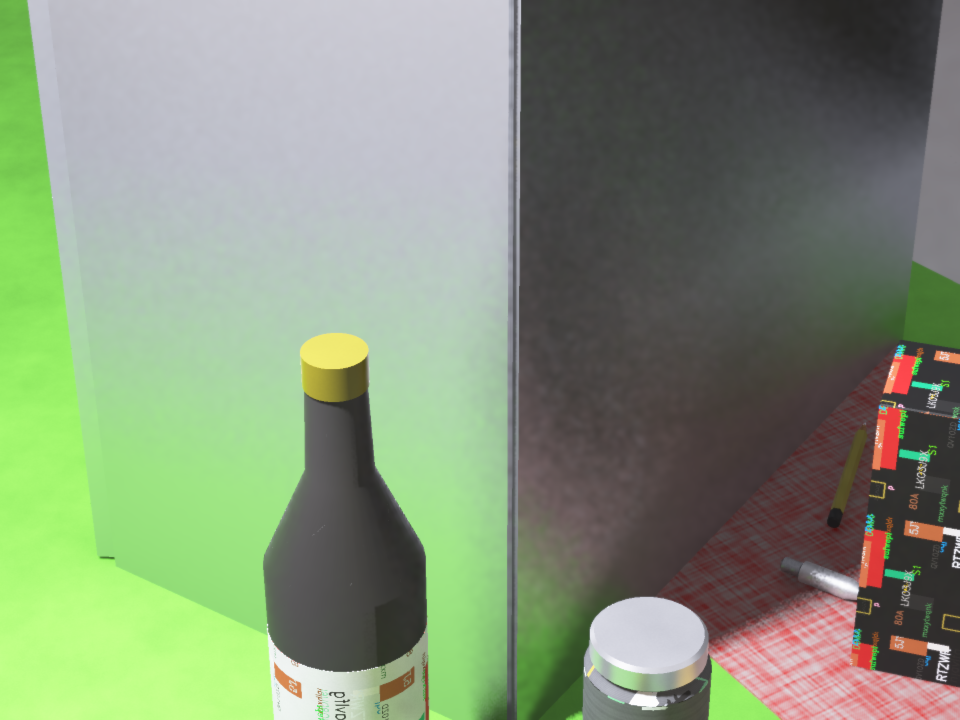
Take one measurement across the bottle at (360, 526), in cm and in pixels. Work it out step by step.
Actual size ≈ 6.1 cm
Endpoints: (276, 529), (410, 525)
Apparent size = √((410 - 276)² + (529 - 525)²) = 134 px
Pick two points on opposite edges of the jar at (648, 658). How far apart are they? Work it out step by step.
Actual size ≈ 6.2 cm
Endpoints: (584, 658), (709, 658)
Apparent size = 709 - 584 = 125 px
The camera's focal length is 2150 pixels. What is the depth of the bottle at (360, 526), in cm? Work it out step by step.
Depth = focal length × actual size / apparent size = 2150 × 6.1 / 134 = 97.9 cm
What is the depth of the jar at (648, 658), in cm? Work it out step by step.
Depth = focal length × actual size / apparent size = 2150 × 6.2 / 125 = 106.6 cm
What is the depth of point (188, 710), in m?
1.19
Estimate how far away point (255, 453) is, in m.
1.18
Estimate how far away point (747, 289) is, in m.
1.25
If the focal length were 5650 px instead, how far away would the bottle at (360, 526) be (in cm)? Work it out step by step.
Depth = focal length × actual size / apparent size = 5650 × 6.1 / 134 = 257.2 cm
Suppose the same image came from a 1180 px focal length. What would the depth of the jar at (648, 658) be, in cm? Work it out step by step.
Depth = focal length × actual size / apparent size = 1180 × 6.2 / 125 = 58.5 cm
